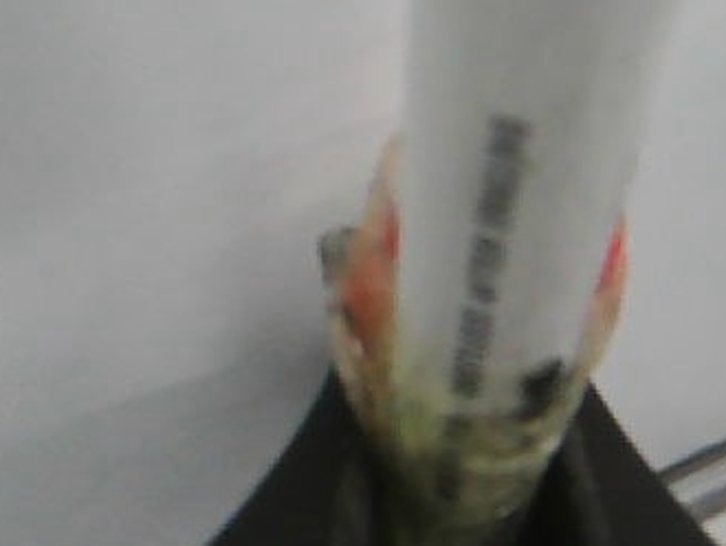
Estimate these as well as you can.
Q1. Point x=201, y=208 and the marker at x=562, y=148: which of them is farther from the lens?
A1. point x=201, y=208

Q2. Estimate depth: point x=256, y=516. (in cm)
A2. 8.6 cm

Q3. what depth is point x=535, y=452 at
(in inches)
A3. 3.5 in

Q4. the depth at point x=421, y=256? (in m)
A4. 0.076 m

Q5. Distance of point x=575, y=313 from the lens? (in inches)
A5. 3.1 in

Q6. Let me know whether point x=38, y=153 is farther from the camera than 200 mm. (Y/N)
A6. N

